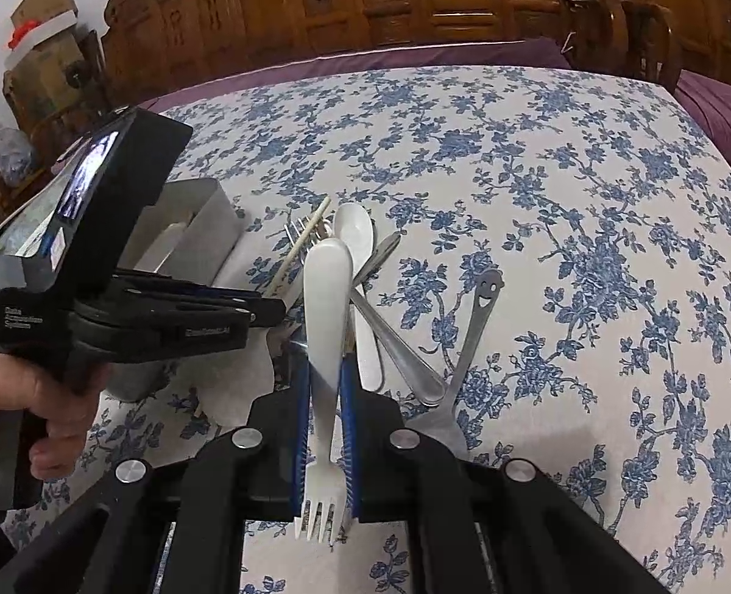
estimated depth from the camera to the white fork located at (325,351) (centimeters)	11.3
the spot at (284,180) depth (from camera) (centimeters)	38.5
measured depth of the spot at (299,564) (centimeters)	15.7
